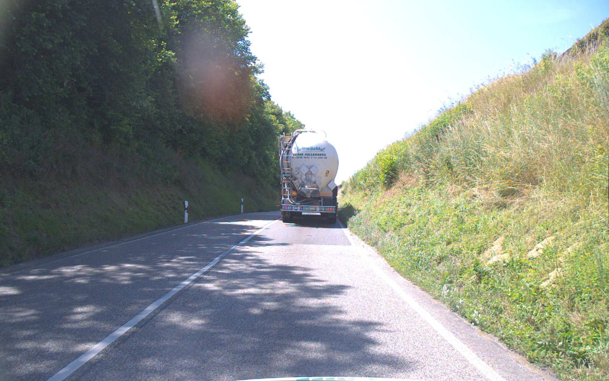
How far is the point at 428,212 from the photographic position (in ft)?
37.9

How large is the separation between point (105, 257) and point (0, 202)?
122 inches

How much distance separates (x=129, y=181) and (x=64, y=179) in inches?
178

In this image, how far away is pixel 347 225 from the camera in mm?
20864

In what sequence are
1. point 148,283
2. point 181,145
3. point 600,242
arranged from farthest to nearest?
point 181,145, point 148,283, point 600,242

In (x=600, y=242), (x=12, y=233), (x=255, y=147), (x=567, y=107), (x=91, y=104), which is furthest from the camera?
(x=255, y=147)

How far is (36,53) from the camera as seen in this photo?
15153 mm

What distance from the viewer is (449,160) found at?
11823 millimetres

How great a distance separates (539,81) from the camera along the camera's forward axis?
13.7 metres

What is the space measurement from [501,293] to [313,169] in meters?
14.8

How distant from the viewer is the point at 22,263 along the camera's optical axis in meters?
9.81

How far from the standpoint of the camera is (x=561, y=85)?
10.9 meters

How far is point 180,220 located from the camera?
23.0m

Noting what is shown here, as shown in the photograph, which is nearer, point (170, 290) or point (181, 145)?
point (170, 290)

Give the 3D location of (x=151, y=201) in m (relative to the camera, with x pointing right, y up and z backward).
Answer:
(-6.58, -0.56, -21.32)

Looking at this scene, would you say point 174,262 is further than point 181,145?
No

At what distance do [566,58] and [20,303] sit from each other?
13.9 metres

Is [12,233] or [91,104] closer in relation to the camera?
[12,233]

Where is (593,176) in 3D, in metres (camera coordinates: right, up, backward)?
(4.06, 0.15, -7.33)

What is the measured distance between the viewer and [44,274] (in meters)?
8.68

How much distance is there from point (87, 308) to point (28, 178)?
8183 mm

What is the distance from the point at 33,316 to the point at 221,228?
12665mm

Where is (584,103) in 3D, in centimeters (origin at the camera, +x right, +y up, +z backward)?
(502, 145, -935)
